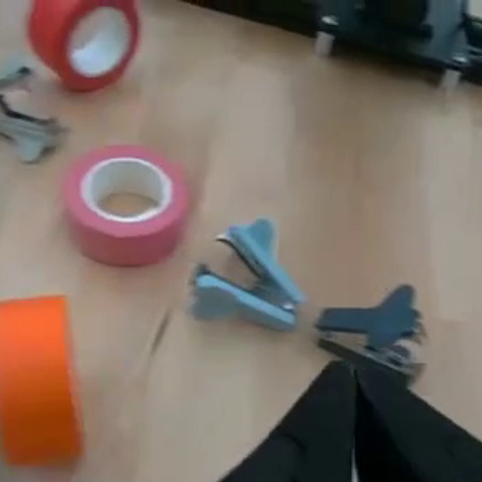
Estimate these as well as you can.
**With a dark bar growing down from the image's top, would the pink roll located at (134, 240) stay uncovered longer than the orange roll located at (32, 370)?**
No.

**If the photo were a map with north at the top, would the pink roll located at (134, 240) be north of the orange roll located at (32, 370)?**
Yes.

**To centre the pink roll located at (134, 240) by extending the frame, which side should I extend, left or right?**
Left.

